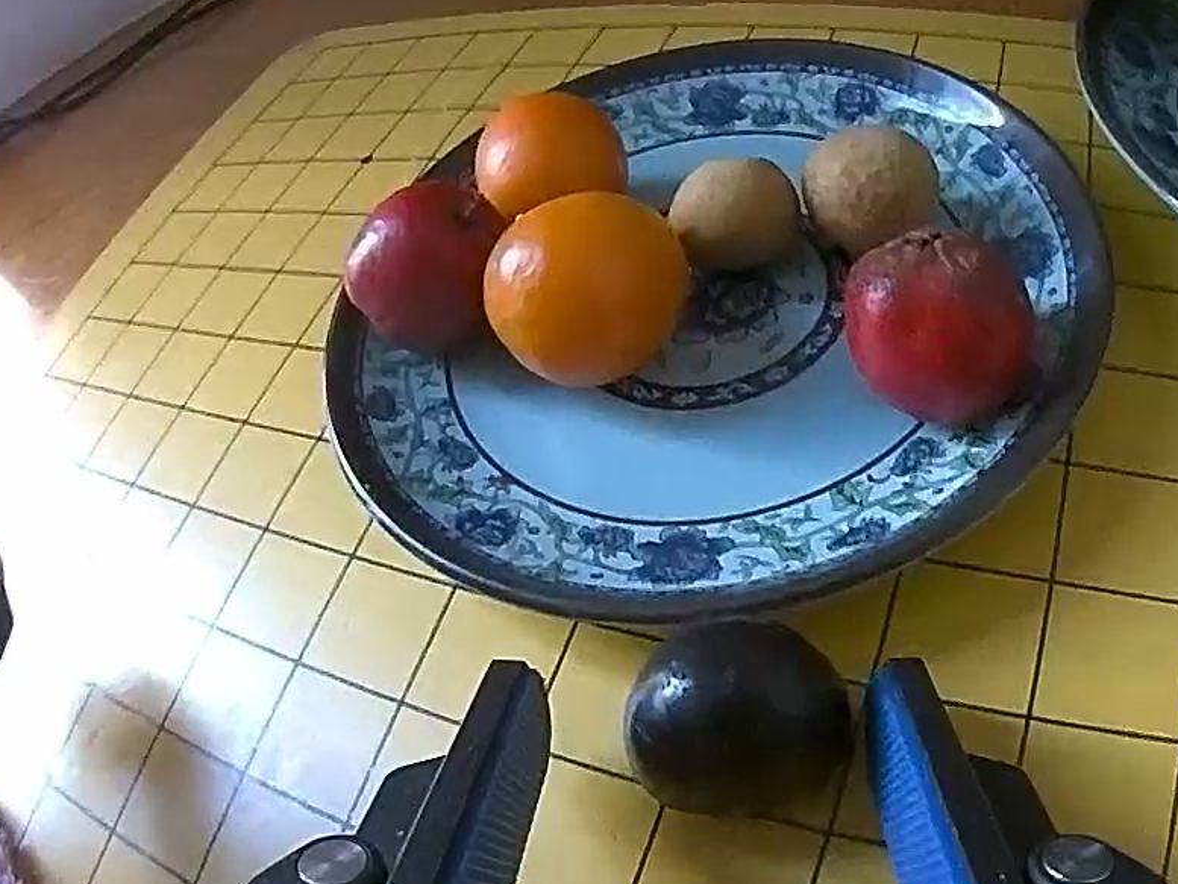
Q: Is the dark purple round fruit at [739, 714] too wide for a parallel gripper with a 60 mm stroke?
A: Nope.
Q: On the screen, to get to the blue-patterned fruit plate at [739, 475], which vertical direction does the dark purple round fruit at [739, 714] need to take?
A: up
